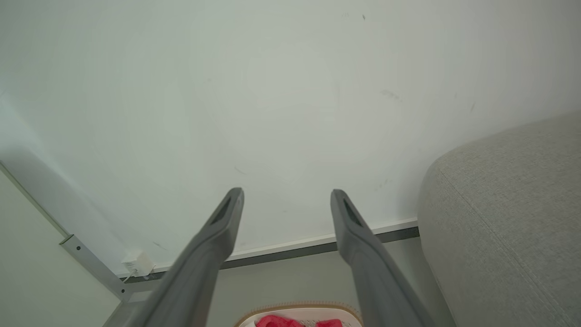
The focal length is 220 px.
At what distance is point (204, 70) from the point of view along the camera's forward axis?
504 mm

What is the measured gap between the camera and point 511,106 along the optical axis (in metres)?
0.45

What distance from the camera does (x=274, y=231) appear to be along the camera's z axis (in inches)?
28.71

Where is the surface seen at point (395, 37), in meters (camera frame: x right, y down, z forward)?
(0.213, -0.283, 0.420)

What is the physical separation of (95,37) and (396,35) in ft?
2.23

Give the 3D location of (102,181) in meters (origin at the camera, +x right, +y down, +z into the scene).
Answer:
(-0.619, 0.000, 0.727)

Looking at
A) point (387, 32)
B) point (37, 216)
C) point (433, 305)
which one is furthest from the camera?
point (37, 216)

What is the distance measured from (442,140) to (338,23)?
350 millimetres

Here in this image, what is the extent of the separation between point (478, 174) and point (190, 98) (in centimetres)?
60.0

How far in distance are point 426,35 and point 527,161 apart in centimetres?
29.4

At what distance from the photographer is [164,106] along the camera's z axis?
56.4 centimetres

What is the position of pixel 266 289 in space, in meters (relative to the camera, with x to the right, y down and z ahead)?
(-0.068, 0.348, 0.707)

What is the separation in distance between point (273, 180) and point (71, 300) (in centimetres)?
73.7

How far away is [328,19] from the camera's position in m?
0.42

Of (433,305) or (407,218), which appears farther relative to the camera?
(407,218)

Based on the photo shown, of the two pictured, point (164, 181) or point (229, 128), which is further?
point (164, 181)

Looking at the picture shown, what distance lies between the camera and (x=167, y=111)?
56.9 cm

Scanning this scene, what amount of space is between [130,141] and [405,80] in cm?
73.1

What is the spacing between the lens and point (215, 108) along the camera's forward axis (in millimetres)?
546

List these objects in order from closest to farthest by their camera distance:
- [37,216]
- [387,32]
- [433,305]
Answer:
[387,32]
[433,305]
[37,216]

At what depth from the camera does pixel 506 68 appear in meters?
0.41

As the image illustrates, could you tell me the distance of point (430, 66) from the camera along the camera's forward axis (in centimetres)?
43.5

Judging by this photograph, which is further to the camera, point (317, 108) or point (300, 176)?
point (300, 176)
